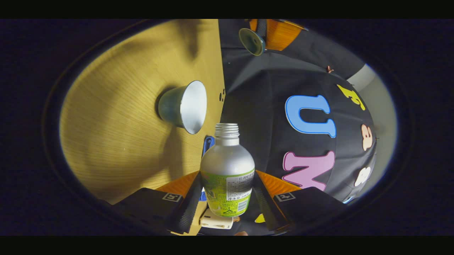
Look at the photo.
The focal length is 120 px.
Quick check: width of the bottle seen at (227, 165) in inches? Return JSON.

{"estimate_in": 2.2}

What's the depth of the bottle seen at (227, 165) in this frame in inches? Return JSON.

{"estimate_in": 4.3}

